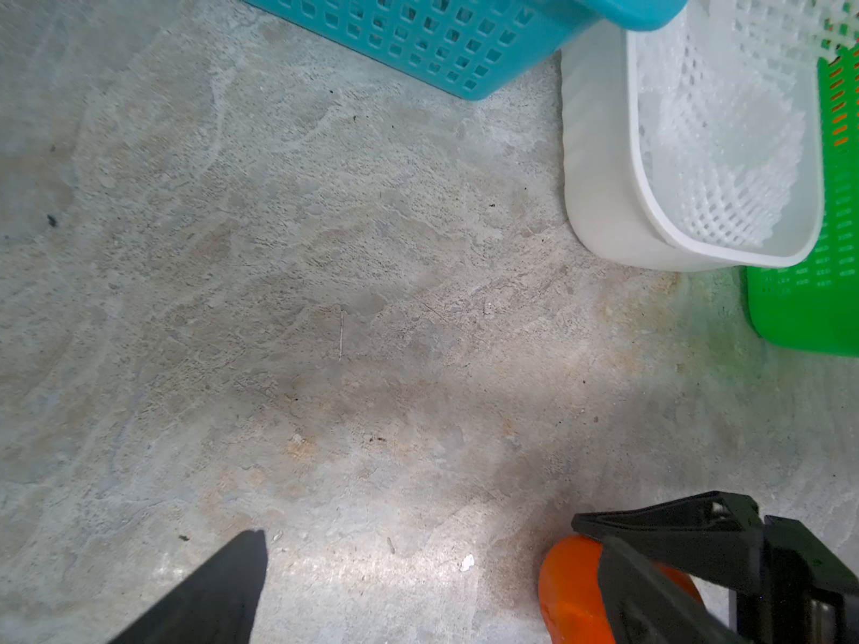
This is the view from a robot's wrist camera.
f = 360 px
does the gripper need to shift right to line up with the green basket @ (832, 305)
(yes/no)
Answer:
yes
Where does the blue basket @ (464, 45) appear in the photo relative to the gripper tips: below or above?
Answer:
above
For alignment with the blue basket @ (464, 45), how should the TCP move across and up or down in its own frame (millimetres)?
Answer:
13 mm right / 126 mm up
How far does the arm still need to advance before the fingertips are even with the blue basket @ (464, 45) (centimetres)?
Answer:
~14.4 cm
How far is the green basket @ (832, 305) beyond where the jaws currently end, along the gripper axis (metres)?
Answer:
~0.157 m
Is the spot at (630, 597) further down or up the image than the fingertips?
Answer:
down
